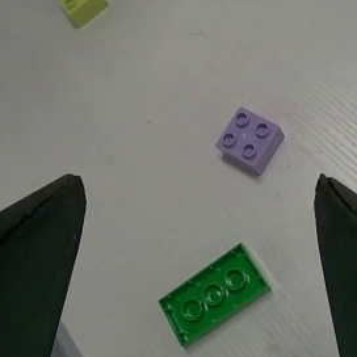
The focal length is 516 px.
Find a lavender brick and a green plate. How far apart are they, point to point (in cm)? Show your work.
Lavender brick: at (249, 138), depth ≈ 33.2 cm
Green plate: at (217, 294), depth ≈ 31.5 cm
Difference across the image ≈ 9.8 cm
Depth difference = 33.2 - 31.5 = 1.7 cm
Distance = sqrt(difference across the image^2 + depth difference^2) = sqrt(9.8^2 + 1.7^2) = 9.9 cm
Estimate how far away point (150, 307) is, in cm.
33.2
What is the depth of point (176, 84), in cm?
38.7
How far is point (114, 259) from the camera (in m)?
0.351
